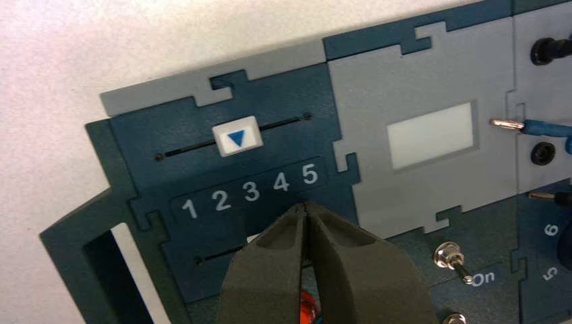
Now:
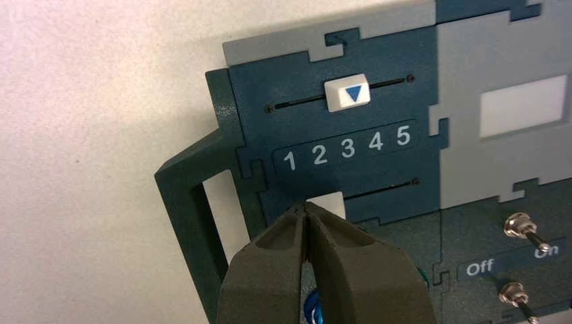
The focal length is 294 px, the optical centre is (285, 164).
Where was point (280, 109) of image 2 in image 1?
[171, 156]
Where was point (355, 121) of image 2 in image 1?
[254, 163]
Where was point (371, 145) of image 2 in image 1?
[276, 186]
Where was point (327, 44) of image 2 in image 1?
[213, 87]
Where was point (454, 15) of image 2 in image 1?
[344, 52]
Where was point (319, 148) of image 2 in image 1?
[219, 194]
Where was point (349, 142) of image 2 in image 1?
[251, 185]
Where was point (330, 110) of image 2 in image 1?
[222, 155]
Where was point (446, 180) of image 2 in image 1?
[364, 215]
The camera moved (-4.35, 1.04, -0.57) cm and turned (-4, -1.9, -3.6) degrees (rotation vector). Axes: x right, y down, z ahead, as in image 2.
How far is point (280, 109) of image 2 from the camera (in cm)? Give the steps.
In image 1: (171, 156)
Lens distortion: small
Corrected for the turn = (171, 156) rotated by (4, 1.9, 3.6) degrees = (183, 129)
Disparity in x = 183 - 280 = -97 px
Pixels from centre = 183 - 285 = -102 px
Depth = (focal length * move right - pixels from centre * move ahead) / disparity = (294 * (-4.35) - (-102) * (-0.57)) / (-97) = (-1278.9 - 58.14) / (-97) = -1337.04 / (-97) = 13.8 cm
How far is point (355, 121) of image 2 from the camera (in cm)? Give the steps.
In image 1: (254, 163)
Lens distortion: small
Corrected for the turn = (254, 163) rotated by (4, 1.9, 3.6) degrees = (265, 141)
Disparity in x = 265 - 355 = -90 px
Pixels from centre = 265 - 285 = -20 px
Depth = (focal length * move right - pixels from centre * move ahead) / disparity = (294 * (-4.35) - (-20) * (-0.57)) / (-90) = (-1278.9 - 11.4) / (-90) = -1290.3 / (-90) = 14.3 cm
